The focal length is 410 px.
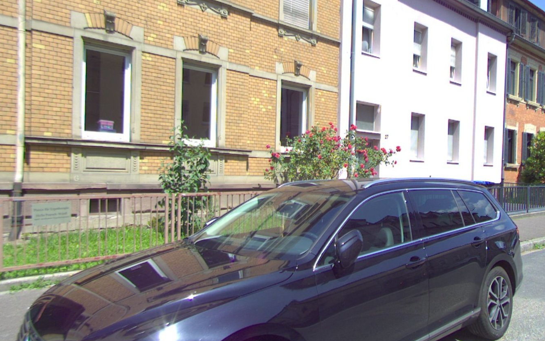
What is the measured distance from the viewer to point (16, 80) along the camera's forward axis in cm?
744

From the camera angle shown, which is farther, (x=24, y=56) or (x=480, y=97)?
(x=480, y=97)

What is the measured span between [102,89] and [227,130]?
18.6ft

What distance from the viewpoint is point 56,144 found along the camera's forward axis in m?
7.65

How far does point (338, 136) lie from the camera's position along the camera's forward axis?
983 cm

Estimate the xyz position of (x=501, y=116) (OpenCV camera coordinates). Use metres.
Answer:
(10.34, -2.34, 17.73)

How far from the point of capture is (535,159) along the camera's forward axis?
18727mm

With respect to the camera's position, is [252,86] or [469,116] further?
[469,116]

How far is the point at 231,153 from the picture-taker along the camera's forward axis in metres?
9.81

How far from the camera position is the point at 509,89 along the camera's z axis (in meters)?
18.3

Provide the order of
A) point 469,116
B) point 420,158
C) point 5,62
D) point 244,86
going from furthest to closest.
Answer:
1. point 469,116
2. point 420,158
3. point 244,86
4. point 5,62

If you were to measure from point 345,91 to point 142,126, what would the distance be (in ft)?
19.9

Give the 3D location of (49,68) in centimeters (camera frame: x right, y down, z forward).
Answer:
(-401, -178, 763)

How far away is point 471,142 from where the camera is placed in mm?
16535

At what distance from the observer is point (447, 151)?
15.5m

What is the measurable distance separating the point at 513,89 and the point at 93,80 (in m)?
18.7

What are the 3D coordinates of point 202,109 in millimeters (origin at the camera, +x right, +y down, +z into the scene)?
(-1979, -1669, 11723)

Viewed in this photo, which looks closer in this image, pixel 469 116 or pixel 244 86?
pixel 244 86

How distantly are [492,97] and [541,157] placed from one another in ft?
12.0

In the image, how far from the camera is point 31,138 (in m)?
7.40

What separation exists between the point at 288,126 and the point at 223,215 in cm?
1044

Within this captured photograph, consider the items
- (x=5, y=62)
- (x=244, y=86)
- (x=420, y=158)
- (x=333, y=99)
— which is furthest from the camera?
(x=420, y=158)

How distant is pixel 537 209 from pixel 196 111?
1253cm
